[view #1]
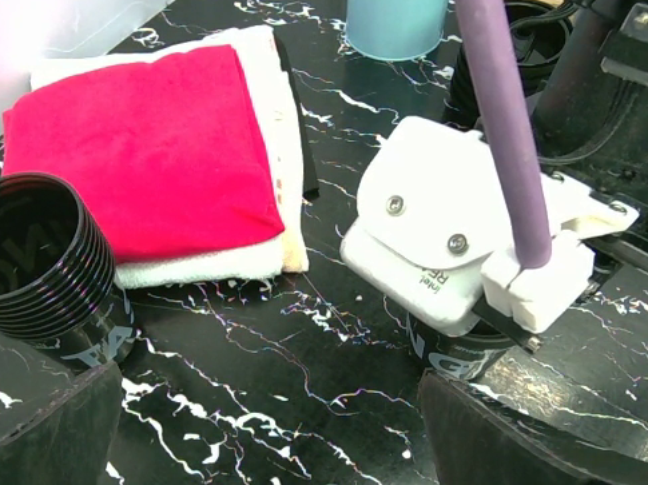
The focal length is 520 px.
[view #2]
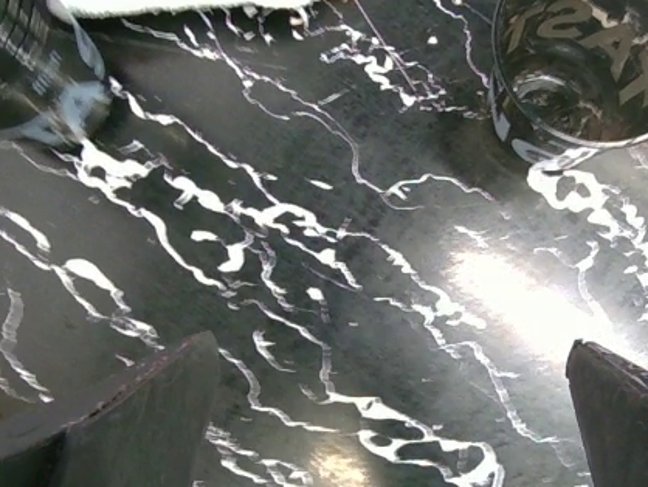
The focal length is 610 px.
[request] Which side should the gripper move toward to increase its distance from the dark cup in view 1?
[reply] right
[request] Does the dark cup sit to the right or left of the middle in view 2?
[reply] right
